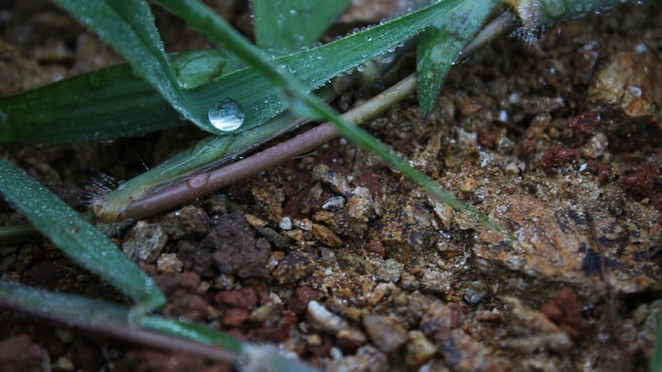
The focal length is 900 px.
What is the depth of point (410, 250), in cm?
11.0
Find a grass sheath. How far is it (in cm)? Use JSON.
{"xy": [294, 144], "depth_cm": 11.2}
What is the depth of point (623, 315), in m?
0.101
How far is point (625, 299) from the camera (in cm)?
10.2
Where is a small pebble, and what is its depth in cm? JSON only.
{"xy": [385, 332], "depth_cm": 9.8}
